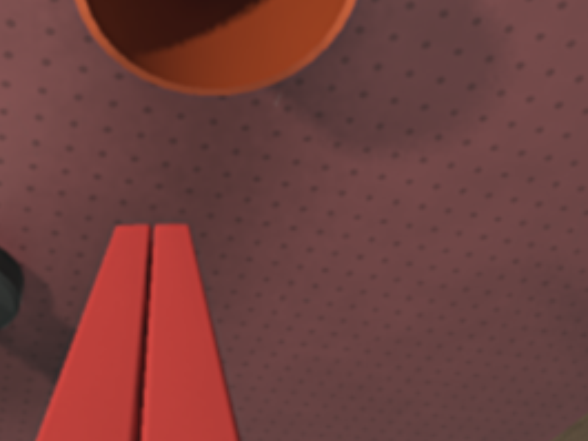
Q: What depth does the camera see point (362,83) at (metres)?
A: 0.336 m
Q: What depth does the camera see point (47,251) at (metres)?
A: 0.399 m
Q: What depth does the camera see point (251,236) at (metres)?
A: 0.413 m
Q: What depth does the camera see point (571,47) at (metres)?
A: 0.338 m
